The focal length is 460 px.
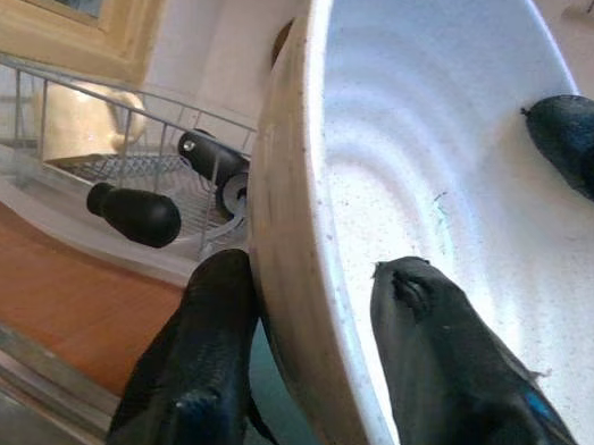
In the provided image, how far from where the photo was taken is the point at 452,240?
6.88 inches

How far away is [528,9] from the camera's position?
15.0 cm

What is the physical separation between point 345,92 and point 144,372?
109mm

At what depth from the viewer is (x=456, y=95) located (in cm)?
16.5

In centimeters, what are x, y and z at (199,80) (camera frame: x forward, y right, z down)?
(83.0, -17.7, -25.7)

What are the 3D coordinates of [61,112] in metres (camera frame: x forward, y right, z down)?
(0.430, -0.224, -0.105)

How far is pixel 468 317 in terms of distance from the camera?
7.2cm

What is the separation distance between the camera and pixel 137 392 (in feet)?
0.20

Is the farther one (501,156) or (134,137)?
(134,137)

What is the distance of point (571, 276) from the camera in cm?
17.5

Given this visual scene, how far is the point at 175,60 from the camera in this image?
74.4 centimetres

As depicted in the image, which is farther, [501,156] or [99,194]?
[99,194]

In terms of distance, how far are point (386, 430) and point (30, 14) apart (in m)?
0.60

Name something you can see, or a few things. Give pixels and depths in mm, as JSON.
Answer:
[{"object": "bowl", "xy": [441, 190], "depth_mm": 175}]

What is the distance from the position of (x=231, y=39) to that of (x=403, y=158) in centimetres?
72.7

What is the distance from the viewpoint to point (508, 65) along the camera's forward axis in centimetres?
16.2

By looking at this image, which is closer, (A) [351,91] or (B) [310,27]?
(B) [310,27]

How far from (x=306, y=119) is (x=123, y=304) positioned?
295 mm
